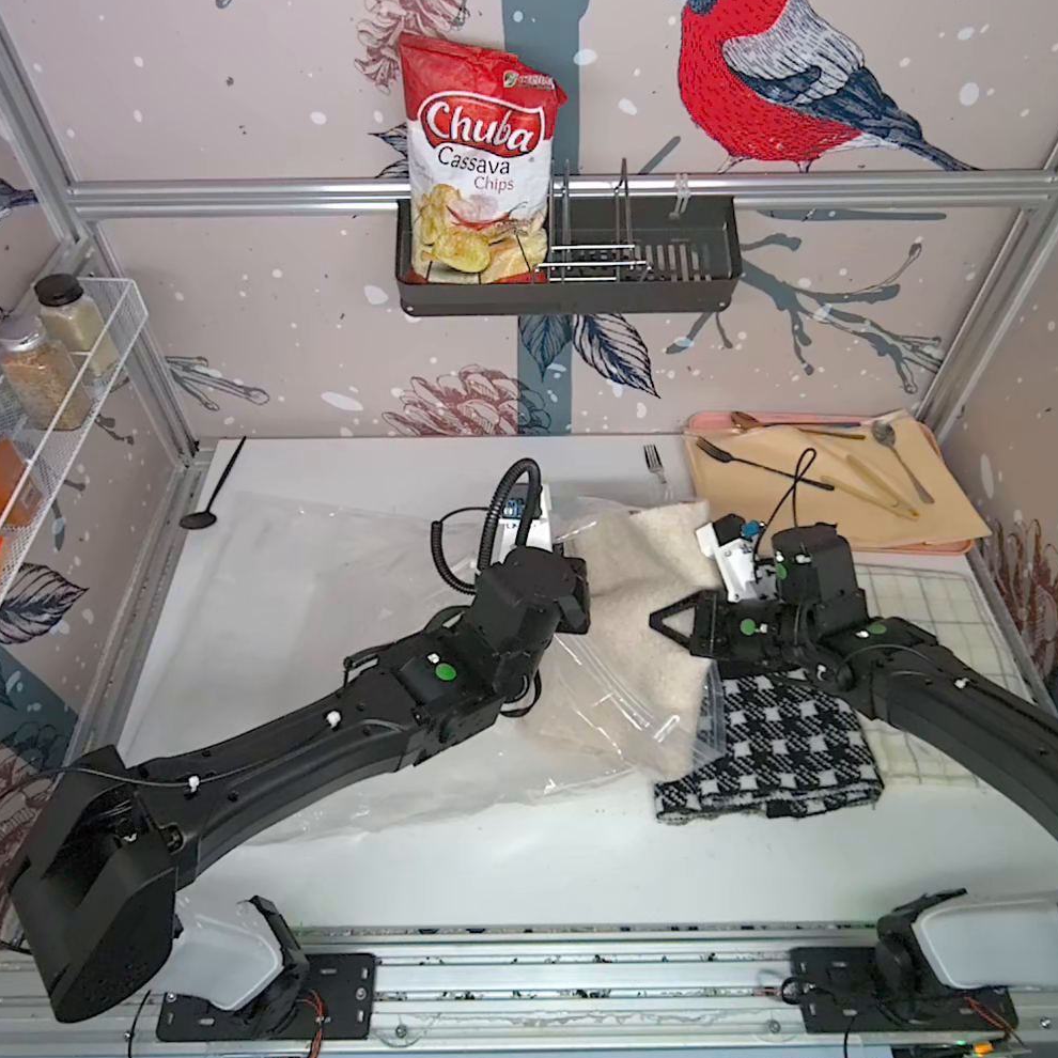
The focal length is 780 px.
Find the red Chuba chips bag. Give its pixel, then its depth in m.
(479, 119), 0.795 m
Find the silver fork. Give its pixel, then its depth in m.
(653, 461), 1.212 m
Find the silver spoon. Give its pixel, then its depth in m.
(885, 433), 1.218 m
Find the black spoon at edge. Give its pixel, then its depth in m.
(205, 519), 1.134 m
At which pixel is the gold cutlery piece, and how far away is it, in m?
(865, 471), 1.185 m
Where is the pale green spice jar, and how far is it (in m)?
(68, 314), 0.819 m
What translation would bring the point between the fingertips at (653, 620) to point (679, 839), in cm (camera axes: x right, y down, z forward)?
2.7, 23.9, -0.3
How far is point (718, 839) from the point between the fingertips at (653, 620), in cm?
24.7
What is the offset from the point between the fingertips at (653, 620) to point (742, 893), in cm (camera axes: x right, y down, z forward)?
9.1, 29.0, -2.0
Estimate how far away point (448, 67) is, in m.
0.777
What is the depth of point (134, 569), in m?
1.151
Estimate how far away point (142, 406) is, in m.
1.189
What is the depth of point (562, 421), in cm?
126.6
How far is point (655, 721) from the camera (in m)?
0.754
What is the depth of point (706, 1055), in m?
0.721
